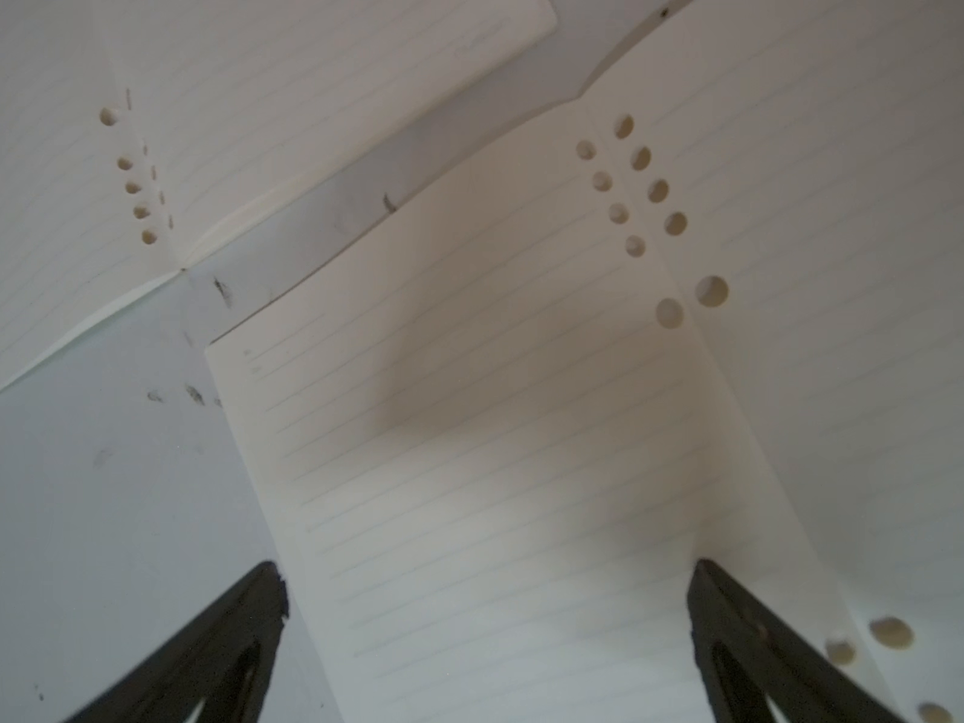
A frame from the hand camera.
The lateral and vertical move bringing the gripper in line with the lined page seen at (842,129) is 9.4 centimeters to the right and 9.0 centimeters up.
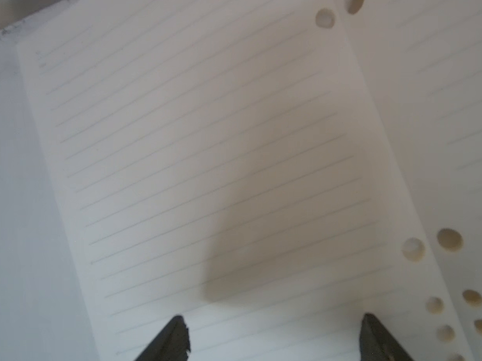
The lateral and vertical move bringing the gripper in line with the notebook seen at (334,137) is 2.6 centimeters to the right and 5.8 centimeters up.
